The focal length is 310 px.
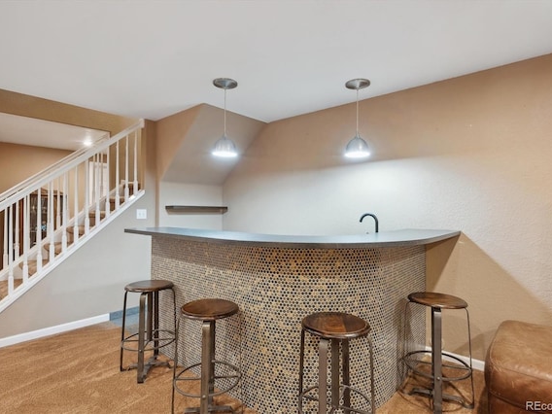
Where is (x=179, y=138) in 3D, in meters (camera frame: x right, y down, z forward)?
(-1.15, -0.82, 3.70)

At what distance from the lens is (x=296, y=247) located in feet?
5.46

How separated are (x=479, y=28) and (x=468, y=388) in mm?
2471

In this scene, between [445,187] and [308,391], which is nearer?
[308,391]

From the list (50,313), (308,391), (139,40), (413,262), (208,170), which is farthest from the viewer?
(208,170)

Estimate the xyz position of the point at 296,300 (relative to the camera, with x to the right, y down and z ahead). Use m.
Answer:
(0.13, 0.58, 1.90)

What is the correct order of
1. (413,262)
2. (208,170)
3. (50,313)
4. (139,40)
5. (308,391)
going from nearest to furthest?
(308,391) → (139,40) → (413,262) → (50,313) → (208,170)

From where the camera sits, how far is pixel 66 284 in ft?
10.8

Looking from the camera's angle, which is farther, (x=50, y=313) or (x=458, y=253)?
(x=50, y=313)

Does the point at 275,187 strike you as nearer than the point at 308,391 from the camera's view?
No

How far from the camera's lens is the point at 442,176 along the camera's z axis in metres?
2.70

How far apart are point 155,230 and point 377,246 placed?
1.79 m

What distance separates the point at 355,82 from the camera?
2.76 m

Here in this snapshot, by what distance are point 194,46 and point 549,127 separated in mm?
2632

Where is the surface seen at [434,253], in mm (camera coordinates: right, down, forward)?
(1407, 408, 2723)

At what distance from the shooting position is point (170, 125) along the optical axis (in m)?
3.84

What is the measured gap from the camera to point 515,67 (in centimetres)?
239

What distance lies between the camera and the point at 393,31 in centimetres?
199

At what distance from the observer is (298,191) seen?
150 inches

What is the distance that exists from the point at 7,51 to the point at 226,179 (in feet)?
9.02

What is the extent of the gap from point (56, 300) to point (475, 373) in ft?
13.0

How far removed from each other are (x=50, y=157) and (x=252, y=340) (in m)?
5.52

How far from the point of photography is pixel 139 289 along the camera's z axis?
2.30 meters
